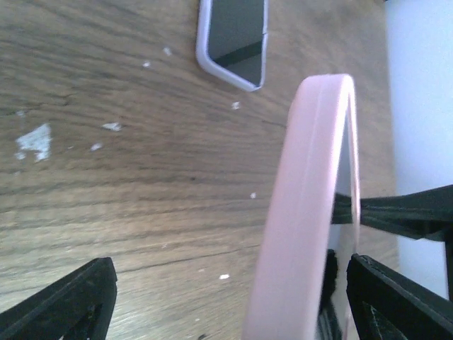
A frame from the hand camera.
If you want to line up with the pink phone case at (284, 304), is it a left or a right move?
right
